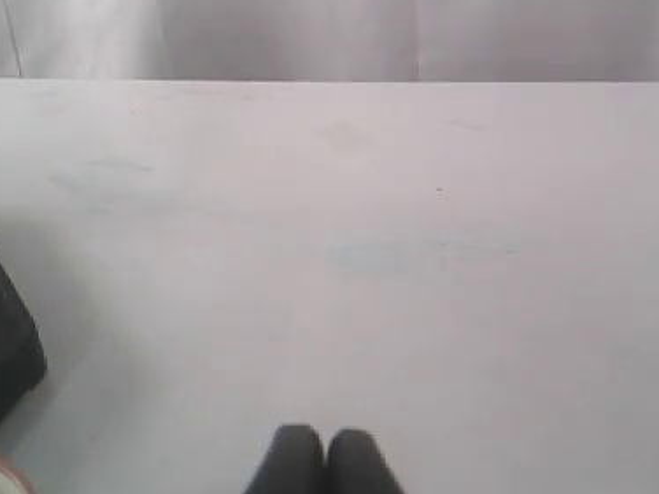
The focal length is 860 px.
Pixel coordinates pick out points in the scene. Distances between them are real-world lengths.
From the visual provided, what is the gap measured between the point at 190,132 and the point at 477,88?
243mm

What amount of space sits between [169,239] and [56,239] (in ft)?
0.238

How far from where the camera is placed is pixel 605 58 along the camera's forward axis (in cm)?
75.5

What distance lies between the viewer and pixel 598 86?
0.708m

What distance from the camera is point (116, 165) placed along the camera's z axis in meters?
0.635

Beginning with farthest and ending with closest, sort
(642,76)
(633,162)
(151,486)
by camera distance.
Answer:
(642,76) > (633,162) > (151,486)

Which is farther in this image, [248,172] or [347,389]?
[248,172]

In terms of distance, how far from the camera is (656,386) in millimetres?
393

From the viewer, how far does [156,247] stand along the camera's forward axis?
0.528 m

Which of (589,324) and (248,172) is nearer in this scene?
(589,324)

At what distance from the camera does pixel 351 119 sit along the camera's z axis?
27.00 inches

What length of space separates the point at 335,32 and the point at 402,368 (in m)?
0.442

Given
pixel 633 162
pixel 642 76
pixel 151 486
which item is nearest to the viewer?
pixel 151 486

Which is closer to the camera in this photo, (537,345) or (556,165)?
(537,345)

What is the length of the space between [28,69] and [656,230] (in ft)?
2.015

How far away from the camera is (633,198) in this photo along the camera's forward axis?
54.5 centimetres

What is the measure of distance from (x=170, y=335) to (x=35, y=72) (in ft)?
1.644

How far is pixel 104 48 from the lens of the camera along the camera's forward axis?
0.822 m

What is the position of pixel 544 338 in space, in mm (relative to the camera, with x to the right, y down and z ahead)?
(106, 46, 429)

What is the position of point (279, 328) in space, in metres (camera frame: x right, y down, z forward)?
(-0.026, 0.042, 0.448)

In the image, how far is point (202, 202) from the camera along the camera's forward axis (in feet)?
1.894

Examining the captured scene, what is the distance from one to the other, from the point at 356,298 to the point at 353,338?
0.036 metres

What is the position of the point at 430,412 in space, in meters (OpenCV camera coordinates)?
(0.045, 0.075, 0.387)
